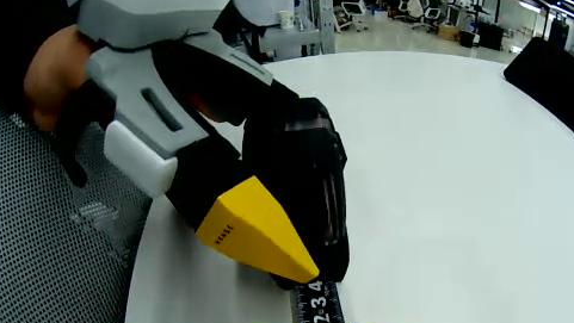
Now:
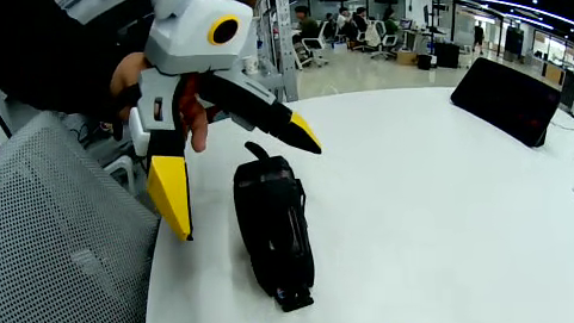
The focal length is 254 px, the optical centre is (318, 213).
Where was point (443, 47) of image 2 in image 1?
[487, 27]
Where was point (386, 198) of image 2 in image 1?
[441, 174]
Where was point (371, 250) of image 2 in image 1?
[423, 241]
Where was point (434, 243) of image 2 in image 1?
[496, 241]
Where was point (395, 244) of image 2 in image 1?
[452, 236]
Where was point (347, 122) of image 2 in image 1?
[394, 81]
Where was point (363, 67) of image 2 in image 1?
[403, 37]
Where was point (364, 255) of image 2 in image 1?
[413, 246]
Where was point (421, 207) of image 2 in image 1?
[482, 192]
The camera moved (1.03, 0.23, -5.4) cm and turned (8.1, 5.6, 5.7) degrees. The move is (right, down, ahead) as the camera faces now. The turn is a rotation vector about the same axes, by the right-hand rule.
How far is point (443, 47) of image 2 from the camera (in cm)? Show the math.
In image 1: (487, 27)
Lens distortion: too large to triangulate
Depth ≈ 355.9 cm
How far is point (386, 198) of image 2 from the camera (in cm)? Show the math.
In image 1: (441, 174)
Lens distortion: too large to triangulate
Depth ≈ 25.9 cm
